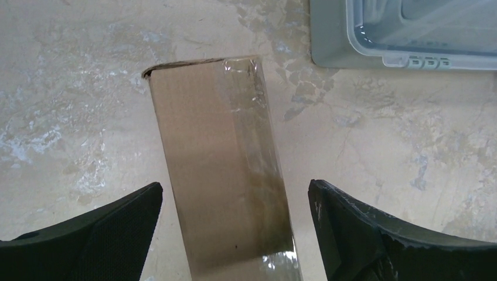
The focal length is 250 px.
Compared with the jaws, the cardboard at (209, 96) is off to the left.
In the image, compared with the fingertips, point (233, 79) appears higher.
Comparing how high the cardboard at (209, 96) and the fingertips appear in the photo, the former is higher.
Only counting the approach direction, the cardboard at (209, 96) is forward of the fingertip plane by 2.5 cm.
